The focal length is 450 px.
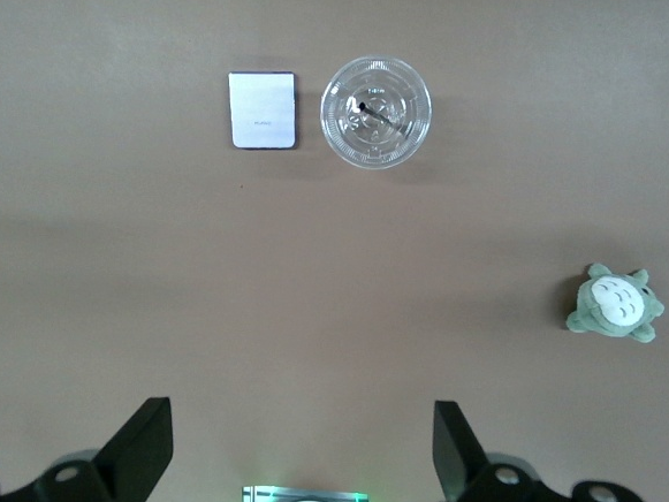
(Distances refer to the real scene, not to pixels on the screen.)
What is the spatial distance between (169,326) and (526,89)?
553 millimetres

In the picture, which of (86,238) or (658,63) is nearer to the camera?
(658,63)

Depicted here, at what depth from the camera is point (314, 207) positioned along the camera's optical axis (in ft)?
1.865

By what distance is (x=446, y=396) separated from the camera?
63.9 cm

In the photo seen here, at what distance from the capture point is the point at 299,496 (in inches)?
27.47

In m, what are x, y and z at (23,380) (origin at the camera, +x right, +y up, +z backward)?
(-0.460, -0.192, -0.655)

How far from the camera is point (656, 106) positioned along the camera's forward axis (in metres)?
0.519

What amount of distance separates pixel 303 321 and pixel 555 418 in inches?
15.49

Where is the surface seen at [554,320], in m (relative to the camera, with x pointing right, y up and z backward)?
(0.298, -0.094, -0.599)

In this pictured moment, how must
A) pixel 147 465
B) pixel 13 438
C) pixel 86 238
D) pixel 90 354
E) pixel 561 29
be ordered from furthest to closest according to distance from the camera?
1. pixel 13 438
2. pixel 90 354
3. pixel 86 238
4. pixel 561 29
5. pixel 147 465

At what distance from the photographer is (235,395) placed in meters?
0.650

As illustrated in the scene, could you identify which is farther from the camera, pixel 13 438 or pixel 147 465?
pixel 13 438

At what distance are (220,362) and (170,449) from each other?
0.499 metres

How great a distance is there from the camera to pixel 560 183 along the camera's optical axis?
0.548m

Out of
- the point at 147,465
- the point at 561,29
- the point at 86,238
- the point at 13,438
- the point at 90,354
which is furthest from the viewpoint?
the point at 13,438

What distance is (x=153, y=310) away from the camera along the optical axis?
0.616m

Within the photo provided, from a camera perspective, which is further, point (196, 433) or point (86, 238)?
point (196, 433)

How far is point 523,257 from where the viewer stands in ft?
1.890

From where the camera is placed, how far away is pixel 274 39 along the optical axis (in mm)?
514

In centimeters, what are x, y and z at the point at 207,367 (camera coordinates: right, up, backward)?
(-18.1, -16.7, -63.8)

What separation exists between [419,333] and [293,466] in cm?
29.3

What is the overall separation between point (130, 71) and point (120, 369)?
1.338 feet

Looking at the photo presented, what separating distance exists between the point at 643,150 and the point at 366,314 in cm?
39.8
